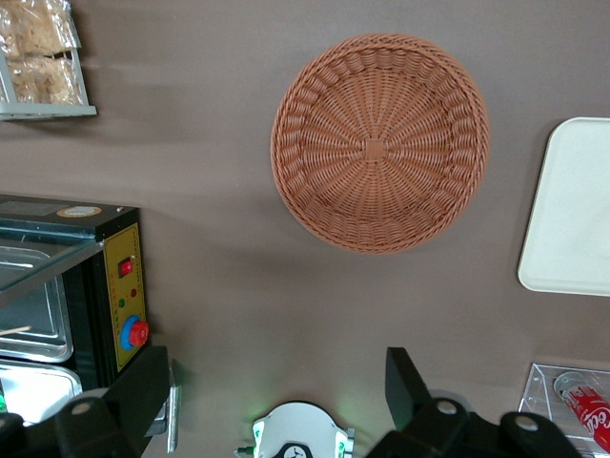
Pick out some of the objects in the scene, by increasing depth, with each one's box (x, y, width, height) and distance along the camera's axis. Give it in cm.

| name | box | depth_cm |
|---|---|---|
| gray rack | [0, 49, 97, 72] | 44.4 |
| packaged bread | [0, 0, 79, 57] | 51.1 |
| packaged bread | [8, 56, 74, 49] | 52.5 |
| round wicker basket | [272, 34, 217, 220] | 53.6 |
| black toaster oven | [0, 196, 149, 227] | 54.1 |
| red soda can | [554, 371, 56, 82] | 55.9 |
| white rectangular tray | [518, 117, 92, 179] | 57.0 |
| metal tray | [0, 245, 72, 118] | 58.9 |
| metal tray | [0, 360, 82, 65] | 62.1 |
| clear plastic container | [519, 364, 91, 94] | 65.1 |

